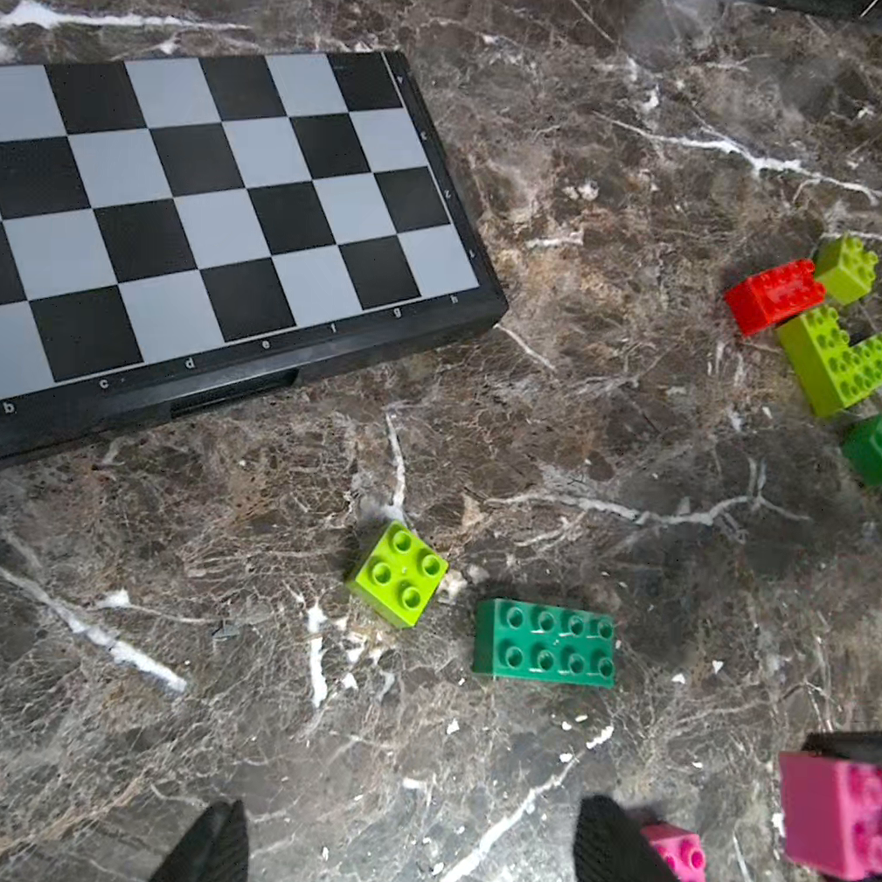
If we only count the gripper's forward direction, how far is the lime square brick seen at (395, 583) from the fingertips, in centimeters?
14.4 centimeters.
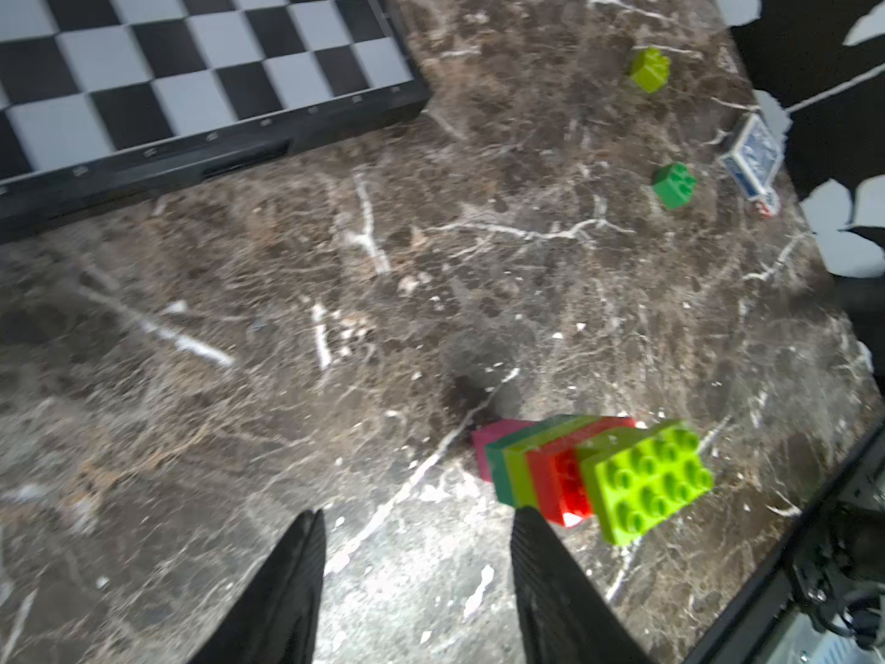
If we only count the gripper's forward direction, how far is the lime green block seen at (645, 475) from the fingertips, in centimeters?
6.3 centimeters.
